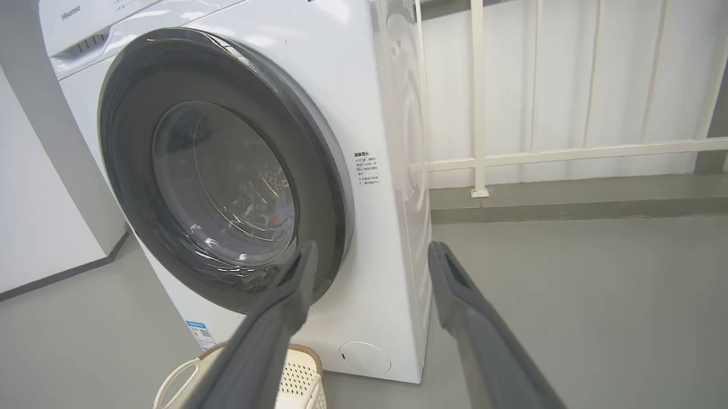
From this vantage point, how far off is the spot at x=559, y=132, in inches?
Approx. 38.7 inches.

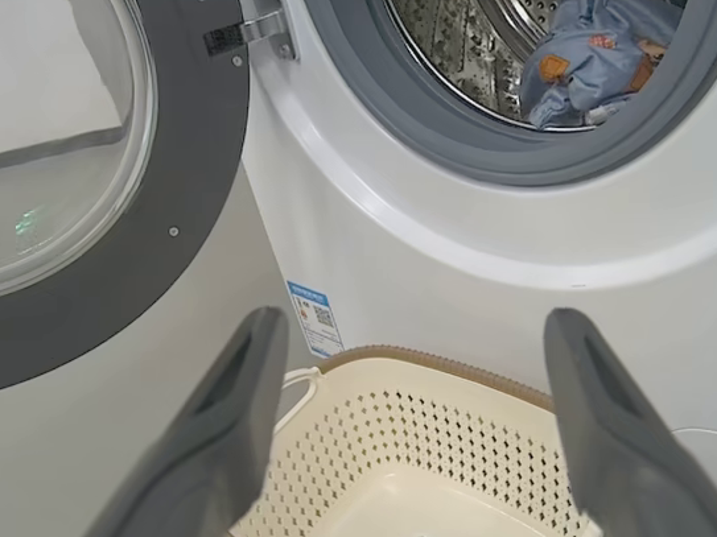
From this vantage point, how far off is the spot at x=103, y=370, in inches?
Approx. 33.8 inches.

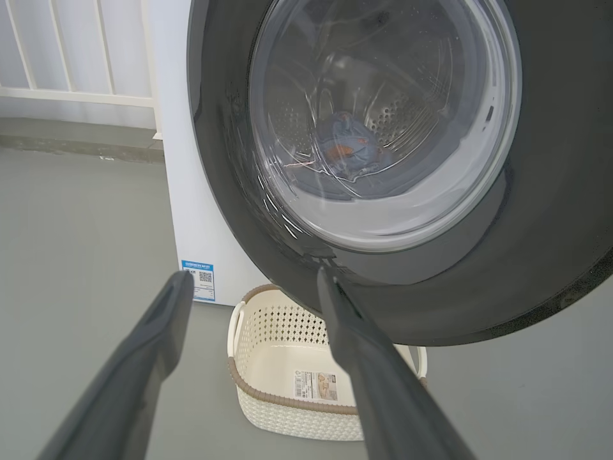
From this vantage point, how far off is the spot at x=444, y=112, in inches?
Approx. 18.2 inches.

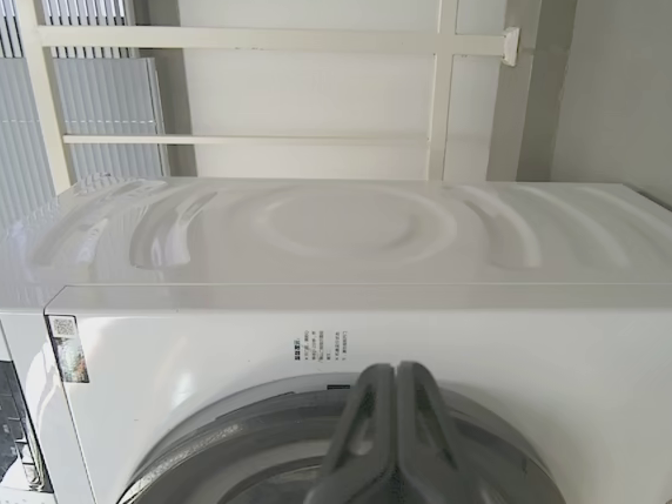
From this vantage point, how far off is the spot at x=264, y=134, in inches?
Approx. 46.4 inches.

